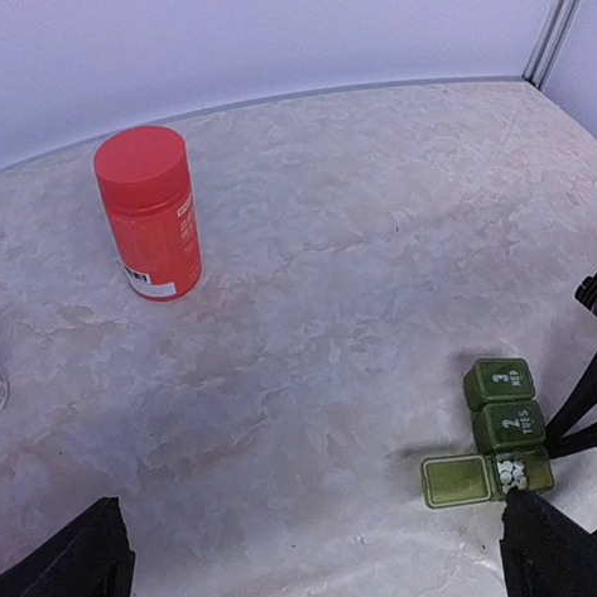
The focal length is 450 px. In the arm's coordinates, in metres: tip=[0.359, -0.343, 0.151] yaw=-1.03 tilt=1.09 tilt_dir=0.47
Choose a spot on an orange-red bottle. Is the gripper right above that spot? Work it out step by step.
Orange-red bottle: pixel (140, 164)
Spot straight below the gripper: (280, 558)
Error right in the image ≈ -0.082 m
Error up in the image ≈ 0.170 m
Image right, in the arm's axes = (cos(yaw), sin(yaw)) = (cos(-1.03), sin(-1.03)) = (0.515, -0.857)
Image up, in the arm's axes = (-sin(yaw), cos(yaw)) = (0.857, 0.515)
Move = error right * image right + error up * image up = -0.082 * (0.515, -0.857) + 0.170 * (0.857, 0.515) = (0.103, 0.158) m
Goal = tip + move = (0.359, -0.343) + (0.103, 0.158) = (0.462, -0.185) m
Distance to move = sqrt(0.103^2 + 0.158^2) = 0.189 m
Lined up (within 0.02 m)? 0.189 >= 0.02, so no
